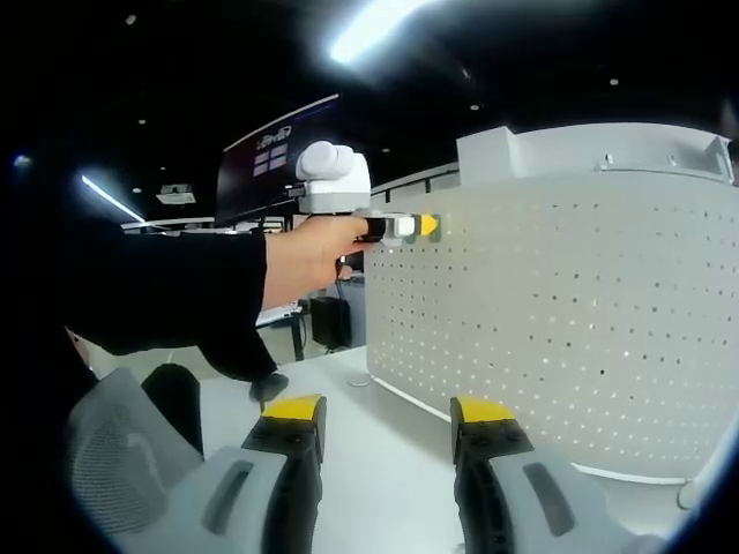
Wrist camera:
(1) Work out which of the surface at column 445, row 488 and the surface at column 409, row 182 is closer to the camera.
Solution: The surface at column 445, row 488.
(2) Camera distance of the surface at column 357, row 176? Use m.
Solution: Approximately 0.228 m.
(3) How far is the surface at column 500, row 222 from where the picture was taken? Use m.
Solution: Approximately 0.274 m.
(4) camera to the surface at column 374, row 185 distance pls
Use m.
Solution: Approximately 4.527 m.
